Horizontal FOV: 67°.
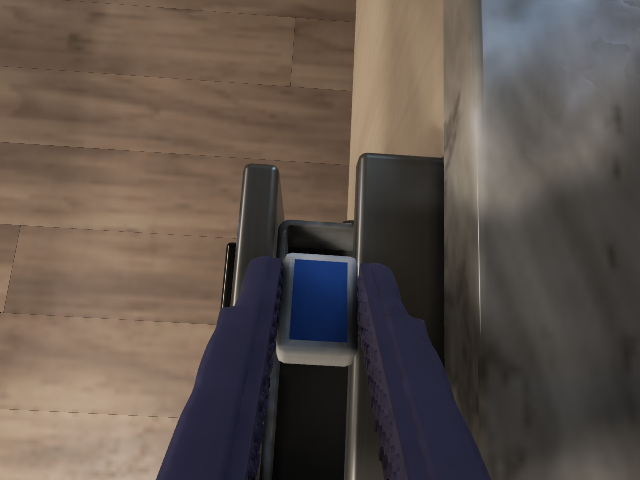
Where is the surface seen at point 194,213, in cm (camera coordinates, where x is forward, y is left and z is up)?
(108.3, 28.3, 6.0)

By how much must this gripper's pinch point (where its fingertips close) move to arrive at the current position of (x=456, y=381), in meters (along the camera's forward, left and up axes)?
(0.004, -0.049, -0.036)

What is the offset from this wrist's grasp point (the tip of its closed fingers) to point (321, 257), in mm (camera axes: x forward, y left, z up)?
(-2, -1, 9)

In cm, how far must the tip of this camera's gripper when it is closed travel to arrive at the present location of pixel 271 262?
1.9

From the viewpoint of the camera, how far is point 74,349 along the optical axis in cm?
100.8

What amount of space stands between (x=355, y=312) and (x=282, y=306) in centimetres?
2.4

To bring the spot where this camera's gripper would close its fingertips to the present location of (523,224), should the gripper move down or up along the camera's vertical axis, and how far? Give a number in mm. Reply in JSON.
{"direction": "up", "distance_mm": 20}

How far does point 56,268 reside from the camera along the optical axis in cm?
104.3

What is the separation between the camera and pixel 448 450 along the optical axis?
3.34 inches

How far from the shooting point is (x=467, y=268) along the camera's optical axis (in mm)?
167

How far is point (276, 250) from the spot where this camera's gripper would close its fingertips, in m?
0.09

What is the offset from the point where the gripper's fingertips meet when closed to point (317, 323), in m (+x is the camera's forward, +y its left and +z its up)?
(-0.015, 0.001, -0.012)

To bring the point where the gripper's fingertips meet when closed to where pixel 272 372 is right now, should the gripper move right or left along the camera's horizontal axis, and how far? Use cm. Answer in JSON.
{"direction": "left", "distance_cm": 2.4}

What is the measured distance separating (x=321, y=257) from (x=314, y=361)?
0.04m

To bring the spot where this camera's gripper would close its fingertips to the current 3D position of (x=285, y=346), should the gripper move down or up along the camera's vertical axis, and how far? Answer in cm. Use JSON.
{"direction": "down", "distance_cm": 1.8}

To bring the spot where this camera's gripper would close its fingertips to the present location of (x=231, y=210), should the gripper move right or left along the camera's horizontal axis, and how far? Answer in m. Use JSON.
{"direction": "left", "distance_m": 0.200}

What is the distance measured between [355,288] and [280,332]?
0.096 feet

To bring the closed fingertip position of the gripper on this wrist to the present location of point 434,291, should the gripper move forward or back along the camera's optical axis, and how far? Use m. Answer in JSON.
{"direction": "forward", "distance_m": 0.039}

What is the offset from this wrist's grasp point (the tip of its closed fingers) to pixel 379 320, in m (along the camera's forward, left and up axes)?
(-0.040, -0.016, -0.007)

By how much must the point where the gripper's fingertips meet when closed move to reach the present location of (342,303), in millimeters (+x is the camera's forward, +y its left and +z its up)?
(-11, -8, -6)
